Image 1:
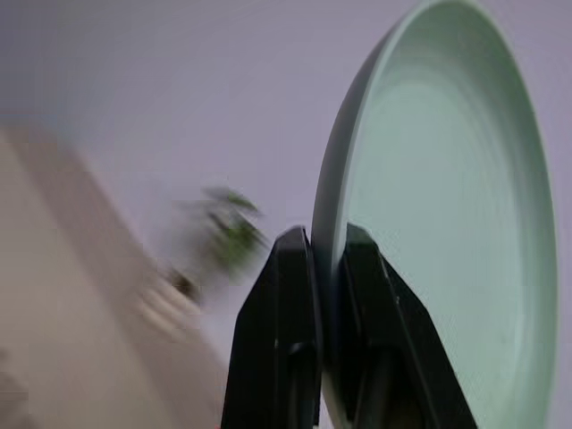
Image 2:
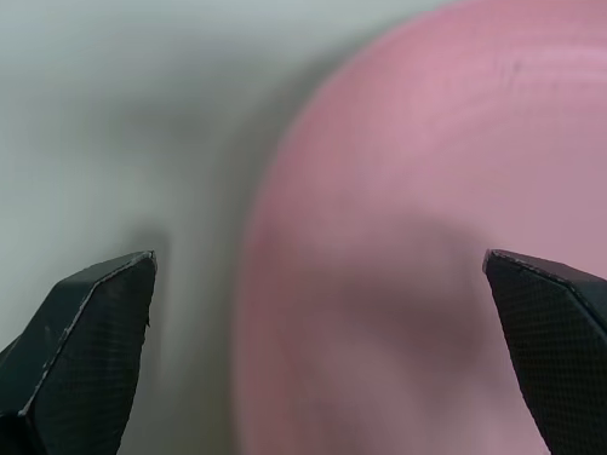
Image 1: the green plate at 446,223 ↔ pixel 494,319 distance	6.4 centimeters
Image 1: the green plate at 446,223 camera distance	15.5 centimeters
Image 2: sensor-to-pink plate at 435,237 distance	11.9 centimeters
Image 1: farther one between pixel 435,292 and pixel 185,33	pixel 185,33
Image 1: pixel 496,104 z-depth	17.3 centimeters
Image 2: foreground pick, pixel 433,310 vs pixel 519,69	pixel 433,310
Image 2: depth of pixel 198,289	10.8 centimeters
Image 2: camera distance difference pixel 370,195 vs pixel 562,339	4.4 centimeters
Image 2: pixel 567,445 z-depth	7.7 centimeters
